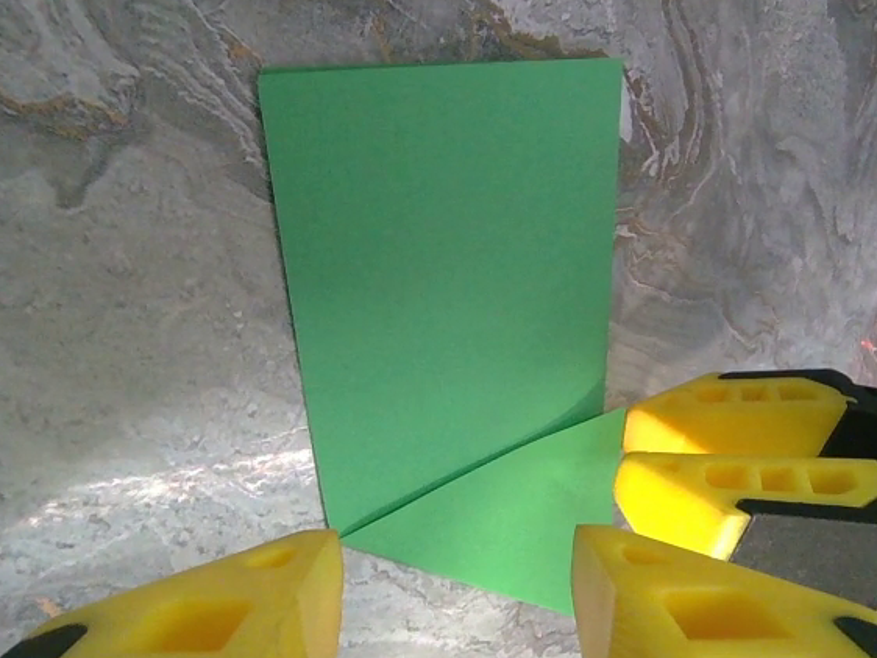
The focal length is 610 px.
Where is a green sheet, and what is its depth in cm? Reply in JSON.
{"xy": [445, 192], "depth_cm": 13.9}
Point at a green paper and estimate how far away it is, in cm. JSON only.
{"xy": [493, 530], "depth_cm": 17.8}
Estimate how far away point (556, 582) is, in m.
0.209
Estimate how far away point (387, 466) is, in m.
0.148
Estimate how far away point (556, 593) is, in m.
0.212
